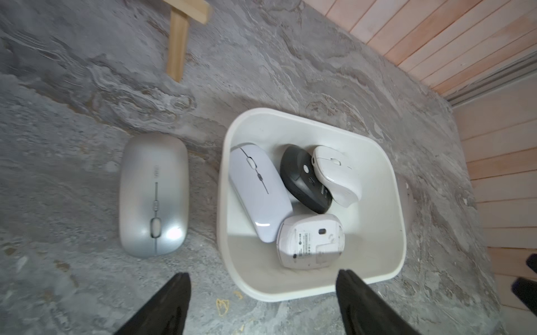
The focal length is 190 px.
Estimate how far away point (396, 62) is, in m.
0.502
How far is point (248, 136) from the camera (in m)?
0.218
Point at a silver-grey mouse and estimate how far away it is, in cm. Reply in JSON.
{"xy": [153, 184], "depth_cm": 16.8}
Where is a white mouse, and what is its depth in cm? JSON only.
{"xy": [336, 173], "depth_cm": 23.6}
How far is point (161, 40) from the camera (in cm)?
22.5
